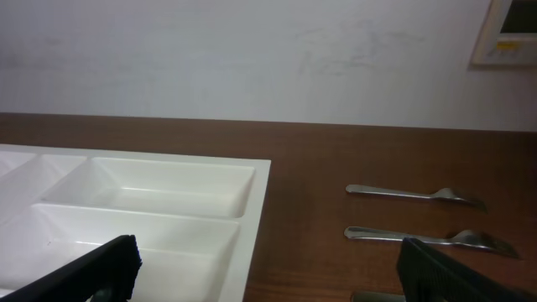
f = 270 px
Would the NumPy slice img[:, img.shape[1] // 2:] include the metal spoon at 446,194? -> Yes.
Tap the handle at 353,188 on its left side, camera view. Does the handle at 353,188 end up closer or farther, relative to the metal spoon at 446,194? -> Closer.
